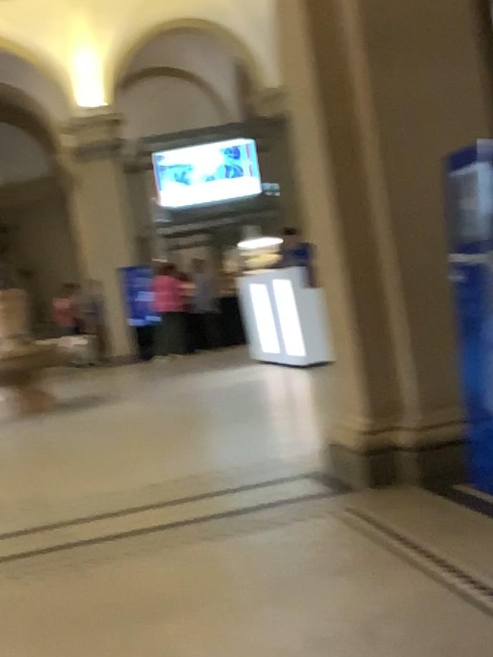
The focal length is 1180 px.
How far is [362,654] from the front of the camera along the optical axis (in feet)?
10.1

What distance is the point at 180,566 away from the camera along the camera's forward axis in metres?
4.42

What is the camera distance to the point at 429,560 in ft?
13.0

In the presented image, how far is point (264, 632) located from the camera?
3.42m
